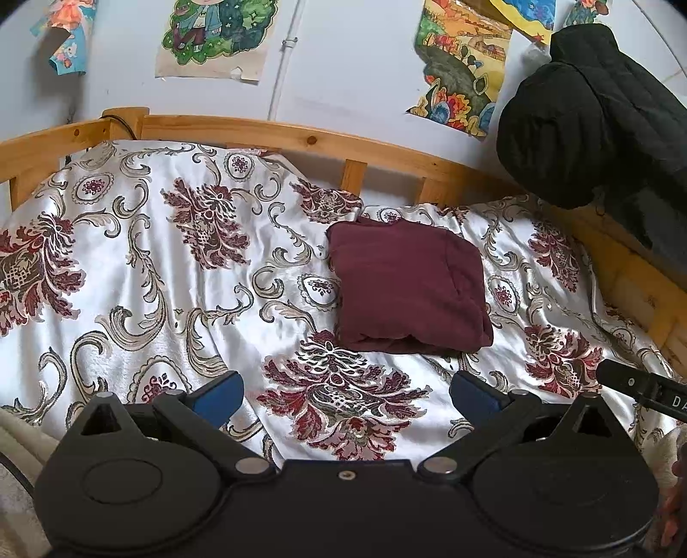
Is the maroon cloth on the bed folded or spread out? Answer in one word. Folded
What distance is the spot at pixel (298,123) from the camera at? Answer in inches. The distance between the camera and the spot at pixel (298,123) comes out to 25.7 inches.
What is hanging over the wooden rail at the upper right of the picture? A dark puffy jacket
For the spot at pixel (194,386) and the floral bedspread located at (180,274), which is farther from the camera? Of the spot at pixel (194,386) and the floral bedspread located at (180,274), the more distant from the viewpoint is the floral bedspread located at (180,274).
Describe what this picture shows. A black gripper reaches toward a dark red piece of cloth lying on a patterned bedspread, with a wooden rail, a dark jacket and colourful pictures on the wall behind.
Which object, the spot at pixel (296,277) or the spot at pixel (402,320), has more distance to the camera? Of the spot at pixel (296,277) and the spot at pixel (402,320), the one with the larger depth is the spot at pixel (296,277).
